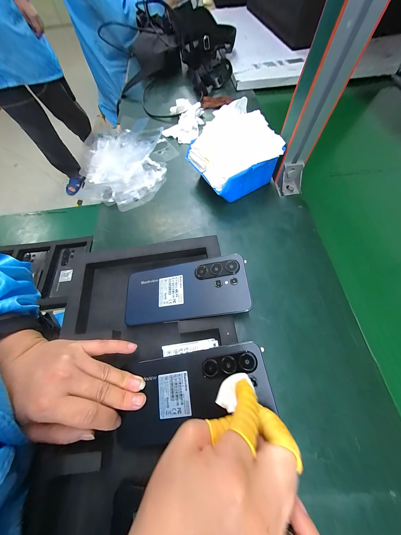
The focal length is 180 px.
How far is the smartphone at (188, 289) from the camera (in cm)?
23.7
